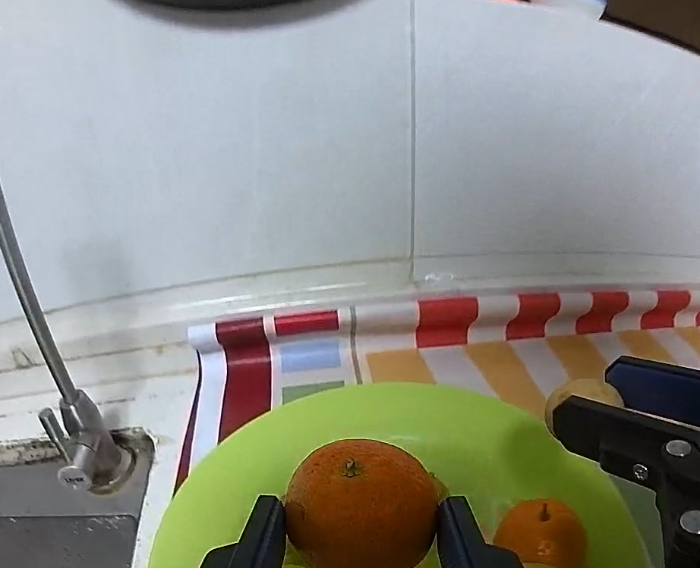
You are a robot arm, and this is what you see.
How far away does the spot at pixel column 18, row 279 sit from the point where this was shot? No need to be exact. 19 cm
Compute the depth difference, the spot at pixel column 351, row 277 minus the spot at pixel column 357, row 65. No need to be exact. 6 cm
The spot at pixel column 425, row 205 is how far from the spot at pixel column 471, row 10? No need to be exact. 14 cm
